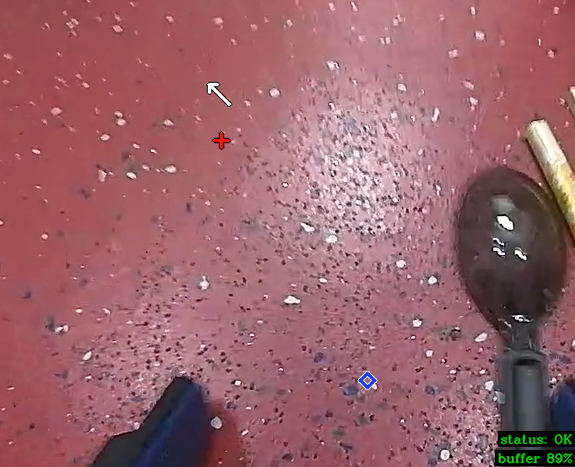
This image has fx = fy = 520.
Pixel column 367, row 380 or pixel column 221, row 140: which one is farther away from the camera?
Pixel column 221, row 140.
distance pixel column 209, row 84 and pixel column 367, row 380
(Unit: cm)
12.5 cm.
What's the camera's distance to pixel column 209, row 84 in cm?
19.1 cm.
